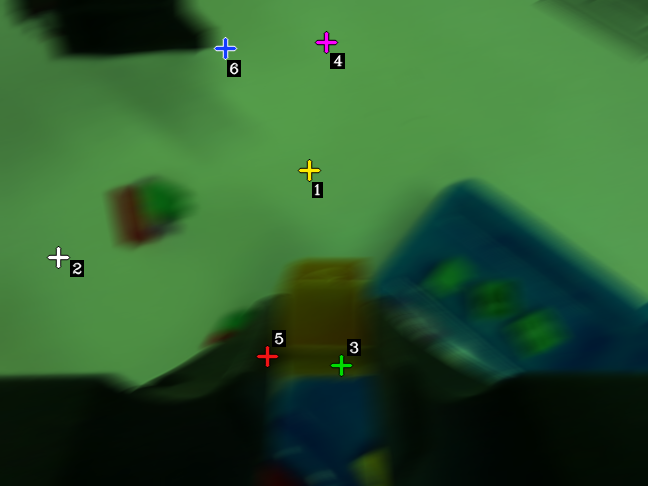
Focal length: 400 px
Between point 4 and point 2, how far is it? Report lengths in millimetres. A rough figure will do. 387 mm
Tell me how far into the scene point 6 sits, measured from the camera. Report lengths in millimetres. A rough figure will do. 460 mm
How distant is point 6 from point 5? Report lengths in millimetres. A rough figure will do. 453 mm
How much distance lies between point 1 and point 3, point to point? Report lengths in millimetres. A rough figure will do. 313 mm
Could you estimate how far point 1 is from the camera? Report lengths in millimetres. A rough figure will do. 423 mm
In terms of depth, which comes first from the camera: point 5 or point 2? point 5
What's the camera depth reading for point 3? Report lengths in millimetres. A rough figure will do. 136 mm
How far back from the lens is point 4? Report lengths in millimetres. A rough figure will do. 447 mm
